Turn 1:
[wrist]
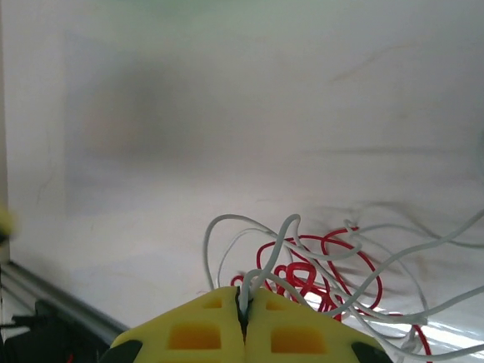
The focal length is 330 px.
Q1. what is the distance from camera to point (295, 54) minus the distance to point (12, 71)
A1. -34.8 centimeters

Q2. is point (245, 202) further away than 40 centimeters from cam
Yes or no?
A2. No

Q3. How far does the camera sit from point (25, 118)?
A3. 52.0 centimeters

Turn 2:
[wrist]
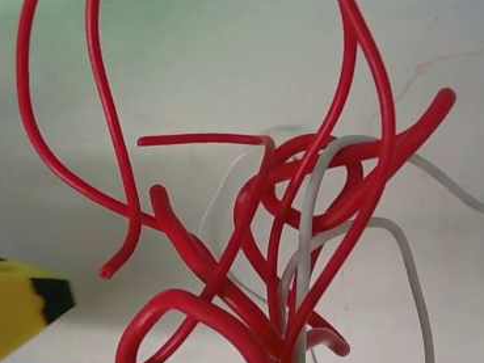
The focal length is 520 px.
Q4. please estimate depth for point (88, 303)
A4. 26.2 centimeters

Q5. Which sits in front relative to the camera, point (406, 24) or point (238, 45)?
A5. Point (406, 24)

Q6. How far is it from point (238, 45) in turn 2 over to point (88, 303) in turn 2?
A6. 14.6 centimeters

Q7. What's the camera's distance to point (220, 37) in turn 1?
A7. 24.3 centimeters

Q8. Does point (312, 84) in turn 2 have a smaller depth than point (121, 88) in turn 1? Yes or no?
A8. Yes

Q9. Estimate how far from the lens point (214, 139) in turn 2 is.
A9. 23.8 centimeters

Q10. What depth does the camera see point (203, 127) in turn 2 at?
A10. 24.2 centimeters

